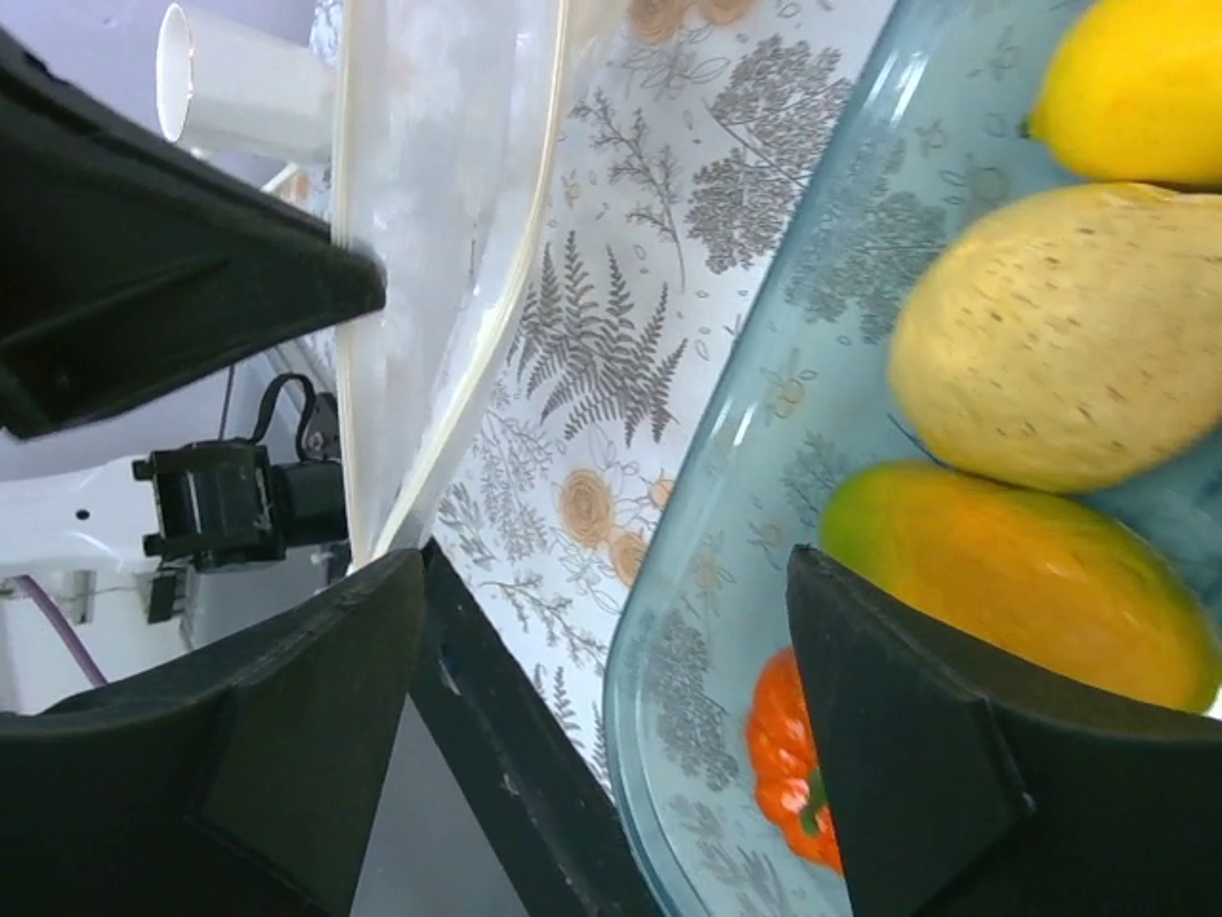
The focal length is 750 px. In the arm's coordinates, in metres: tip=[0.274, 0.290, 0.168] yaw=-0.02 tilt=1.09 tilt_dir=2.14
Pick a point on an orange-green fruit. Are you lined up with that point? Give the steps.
Orange-green fruit: pixel (1020, 568)
Spot straight below the gripper: (859, 523)
Gap right in the image ≈ 0.048 m
Gap up in the image ≈ -0.005 m
Image right, in the arm's axes = (cos(yaw), sin(yaw)) = (cos(-0.02), sin(-0.02)) = (1.000, -0.020)
Image up, in the arm's axes = (-sin(yaw), cos(yaw)) = (0.020, 1.000)
Move = gap right · image right + gap up · image up = 0.048 · (1.000, -0.020) + (-0.005) · (0.020, 1.000) = (0.048, -0.006) m
Target = tip + move = (0.274, 0.290) + (0.048, -0.006) = (0.322, 0.284) m
Distance to move = √(0.048² + (-0.006)²) = 0.048 m
Lined up (within 0.02 m)? 0.048 ≥ 0.02, so no
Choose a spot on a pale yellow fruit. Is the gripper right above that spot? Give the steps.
Pale yellow fruit: pixel (1054, 367)
Spot straight below the gripper: (859, 523)
Gap right in the image ≈ 0.056 m
Gap up in the image ≈ 0.040 m
Image right, in the arm's axes = (cos(yaw), sin(yaw)) = (cos(-0.02), sin(-0.02)) = (1.000, -0.020)
Image up, in the arm's axes = (-sin(yaw), cos(yaw)) = (0.020, 1.000)
Move = gap right · image right + gap up · image up = 0.056 · (1.000, -0.020) + 0.040 · (0.020, 1.000) = (0.057, 0.039) m
Target = tip + move = (0.274, 0.290) + (0.057, 0.039) = (0.331, 0.329) m
Distance to move = √(0.057² + 0.039²) = 0.069 m
Lined up (within 0.02 m)? 0.069 ≥ 0.02, so no
